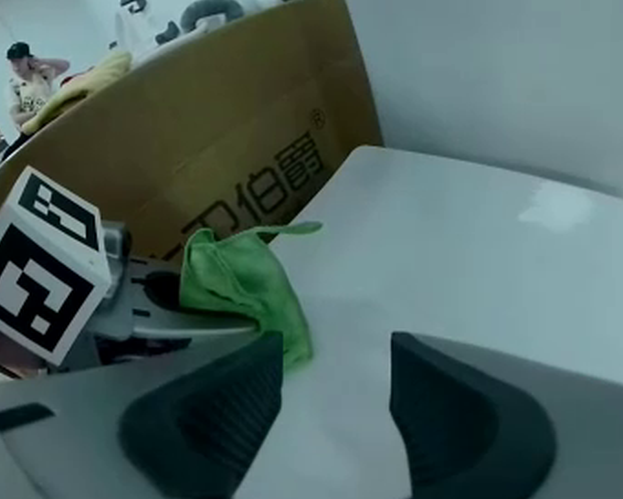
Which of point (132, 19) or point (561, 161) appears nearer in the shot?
point (561, 161)

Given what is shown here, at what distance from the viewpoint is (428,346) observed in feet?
0.298

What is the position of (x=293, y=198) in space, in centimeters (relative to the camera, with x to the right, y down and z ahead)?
(-3.1, -8.5, 45.8)

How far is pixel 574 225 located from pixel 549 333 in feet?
0.324

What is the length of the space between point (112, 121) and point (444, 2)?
37.1 centimetres

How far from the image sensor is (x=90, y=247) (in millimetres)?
137

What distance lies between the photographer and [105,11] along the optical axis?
145.8cm

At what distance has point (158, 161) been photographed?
0.303 meters

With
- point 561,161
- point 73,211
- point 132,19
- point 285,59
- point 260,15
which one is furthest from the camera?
point 132,19

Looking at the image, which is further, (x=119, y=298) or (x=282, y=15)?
(x=282, y=15)

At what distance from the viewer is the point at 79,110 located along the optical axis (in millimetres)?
221

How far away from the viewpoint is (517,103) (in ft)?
0.674

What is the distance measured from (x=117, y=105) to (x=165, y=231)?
16.8 centimetres

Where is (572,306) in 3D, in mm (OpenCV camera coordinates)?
(191, 51, 158)

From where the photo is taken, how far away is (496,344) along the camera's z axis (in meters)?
0.177

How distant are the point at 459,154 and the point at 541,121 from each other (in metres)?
0.112

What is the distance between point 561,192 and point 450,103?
155 millimetres

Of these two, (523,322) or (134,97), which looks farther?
(134,97)

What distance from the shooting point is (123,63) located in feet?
0.936

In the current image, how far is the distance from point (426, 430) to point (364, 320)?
15.2 centimetres

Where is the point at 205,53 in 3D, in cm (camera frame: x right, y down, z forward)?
(-13.5, -23.3, 27.3)

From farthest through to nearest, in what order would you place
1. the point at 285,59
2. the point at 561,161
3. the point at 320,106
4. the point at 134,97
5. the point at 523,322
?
the point at 320,106, the point at 285,59, the point at 134,97, the point at 561,161, the point at 523,322

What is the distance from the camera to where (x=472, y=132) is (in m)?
0.269
